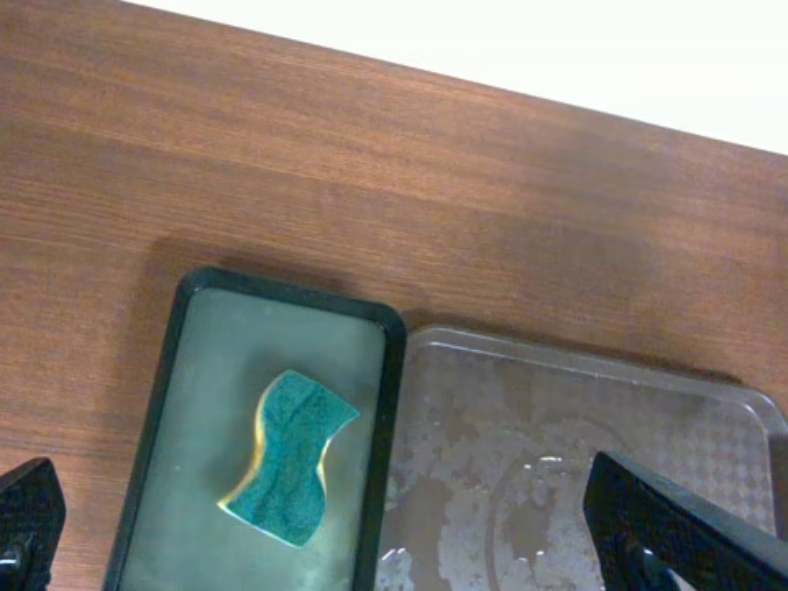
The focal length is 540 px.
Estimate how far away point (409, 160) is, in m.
0.530
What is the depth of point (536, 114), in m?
0.577
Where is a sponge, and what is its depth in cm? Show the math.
Location: (278, 499)
Opposite edges: (261, 531), (320, 385)
Apparent span = √((320 − 261)² + (531 − 385)²) = 157 px
Real span ≈ 11.4 cm
Depth = focal length × real span / apparent span = 540 × 11.4 / 157 = 39.2 cm
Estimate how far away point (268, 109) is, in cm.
51.3
